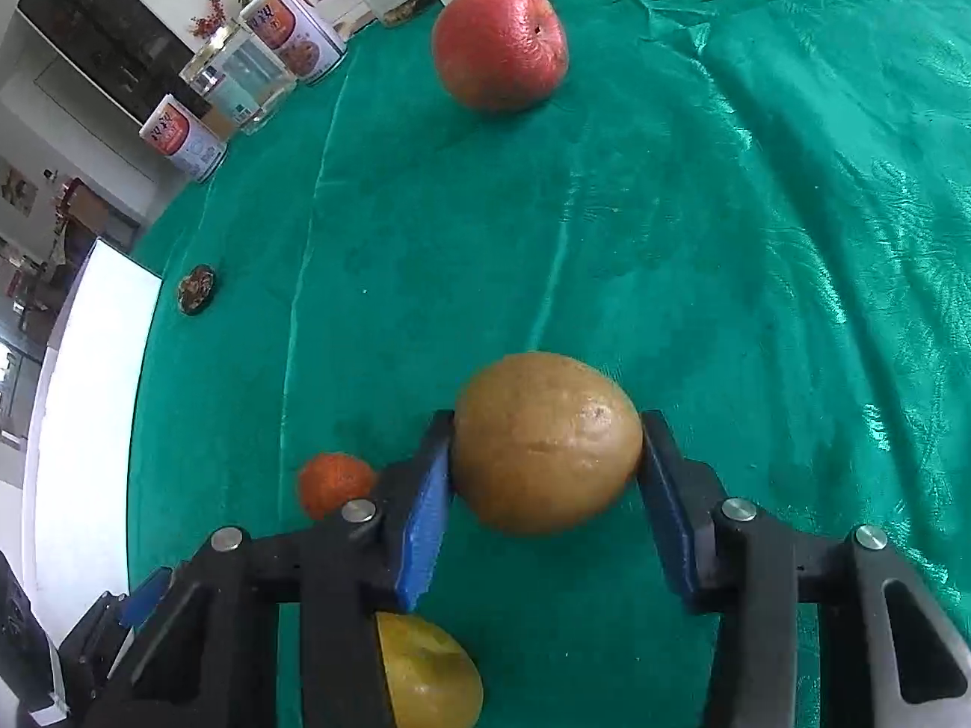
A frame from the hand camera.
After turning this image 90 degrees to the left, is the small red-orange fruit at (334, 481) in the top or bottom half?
bottom
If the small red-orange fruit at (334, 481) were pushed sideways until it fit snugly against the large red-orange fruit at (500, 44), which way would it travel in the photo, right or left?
right
